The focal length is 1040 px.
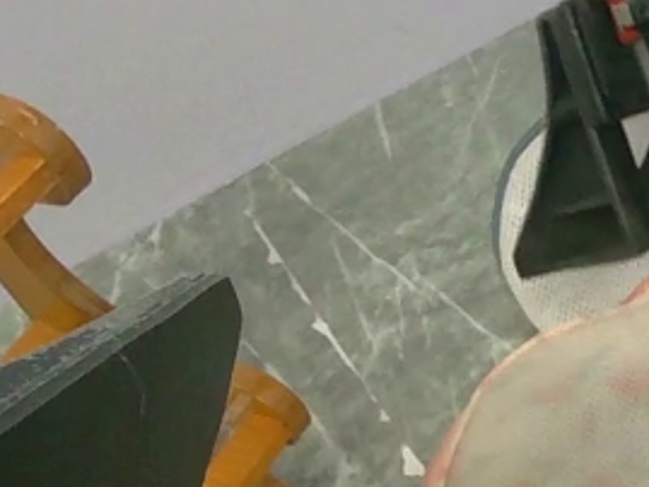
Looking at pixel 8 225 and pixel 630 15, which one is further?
pixel 630 15

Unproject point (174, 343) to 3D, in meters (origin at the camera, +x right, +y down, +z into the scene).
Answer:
(-0.017, 0.012, 0.133)

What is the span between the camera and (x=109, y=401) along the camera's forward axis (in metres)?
0.116

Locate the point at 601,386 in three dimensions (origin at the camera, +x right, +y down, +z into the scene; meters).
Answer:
(0.153, 0.080, 0.563)

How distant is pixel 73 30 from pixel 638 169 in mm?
418

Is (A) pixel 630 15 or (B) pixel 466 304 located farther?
(B) pixel 466 304

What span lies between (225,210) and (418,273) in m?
0.165

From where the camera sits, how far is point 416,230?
2.290 ft

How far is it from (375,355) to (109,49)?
0.260m

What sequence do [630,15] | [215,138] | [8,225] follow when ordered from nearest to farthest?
[8,225] < [630,15] < [215,138]

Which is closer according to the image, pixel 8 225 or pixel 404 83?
pixel 8 225

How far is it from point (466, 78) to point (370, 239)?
16.4 cm

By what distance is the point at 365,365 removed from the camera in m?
0.640

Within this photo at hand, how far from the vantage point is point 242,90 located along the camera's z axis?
2.472ft

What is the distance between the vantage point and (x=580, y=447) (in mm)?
556

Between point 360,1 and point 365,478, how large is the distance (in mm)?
342

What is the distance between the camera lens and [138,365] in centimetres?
12.3

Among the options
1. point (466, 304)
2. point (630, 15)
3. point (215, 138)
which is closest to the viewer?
point (630, 15)

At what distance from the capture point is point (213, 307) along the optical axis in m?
0.148

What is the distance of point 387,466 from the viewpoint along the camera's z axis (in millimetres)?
589

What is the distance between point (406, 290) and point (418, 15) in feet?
0.743

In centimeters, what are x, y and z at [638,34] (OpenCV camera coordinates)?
(12.0, -8.0, 38.3)

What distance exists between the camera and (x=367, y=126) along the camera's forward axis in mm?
782
